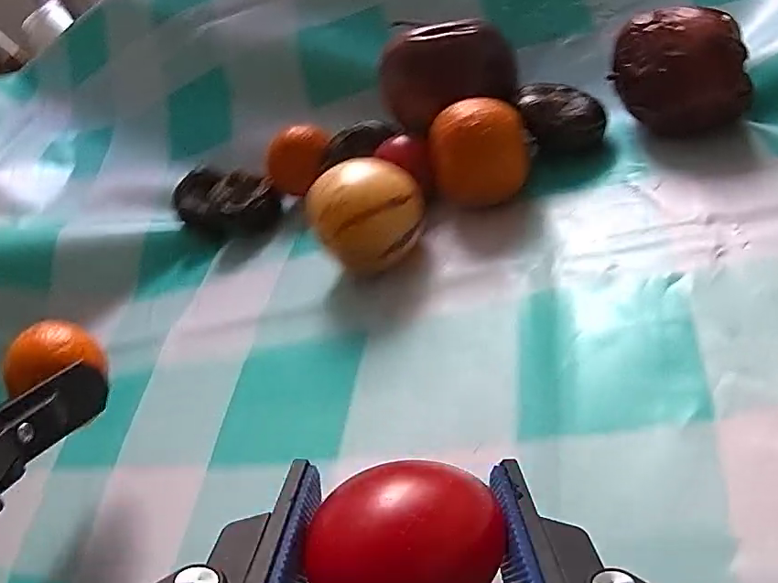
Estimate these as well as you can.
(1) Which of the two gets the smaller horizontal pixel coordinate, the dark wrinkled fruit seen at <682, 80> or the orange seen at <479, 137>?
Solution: The orange.
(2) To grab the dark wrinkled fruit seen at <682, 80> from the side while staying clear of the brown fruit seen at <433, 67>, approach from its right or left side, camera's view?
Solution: Right.
